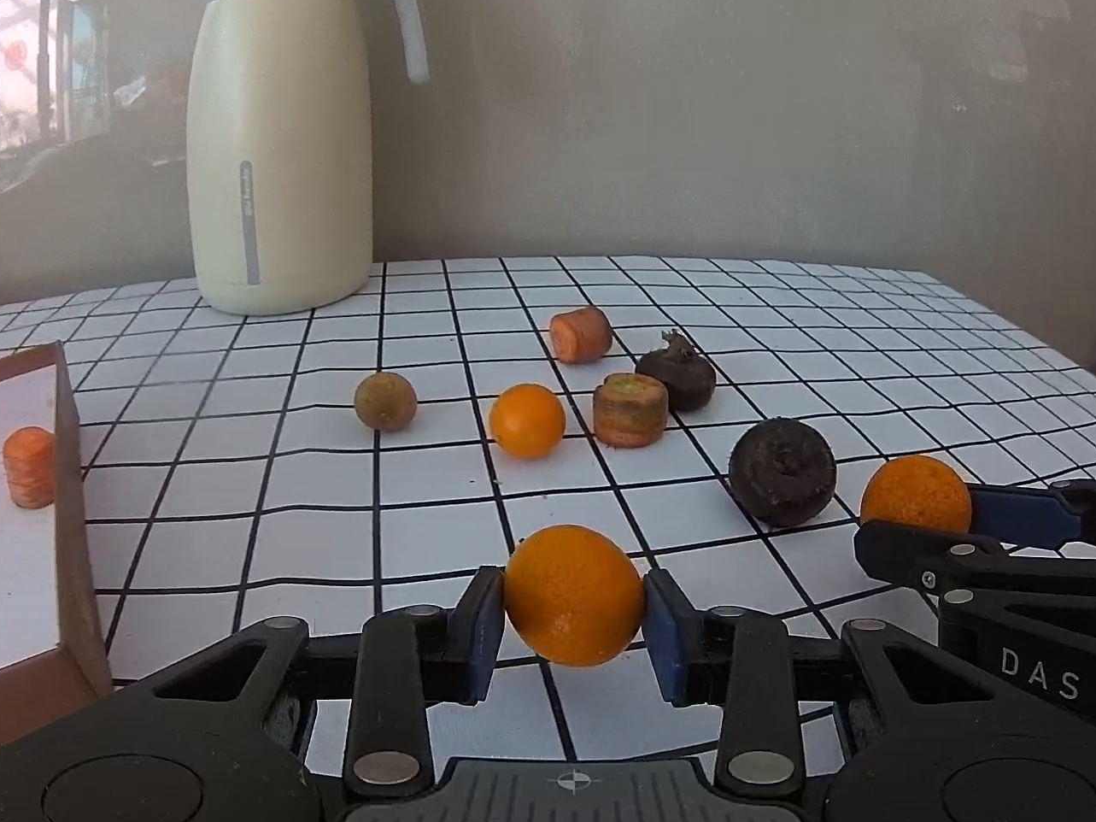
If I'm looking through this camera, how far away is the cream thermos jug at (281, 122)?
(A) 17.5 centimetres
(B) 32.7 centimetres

(B)

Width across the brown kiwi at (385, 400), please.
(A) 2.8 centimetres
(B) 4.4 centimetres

(A)

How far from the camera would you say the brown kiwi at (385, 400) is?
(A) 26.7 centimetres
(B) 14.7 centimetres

(A)

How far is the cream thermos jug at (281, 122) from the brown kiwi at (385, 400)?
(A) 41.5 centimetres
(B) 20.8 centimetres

(B)

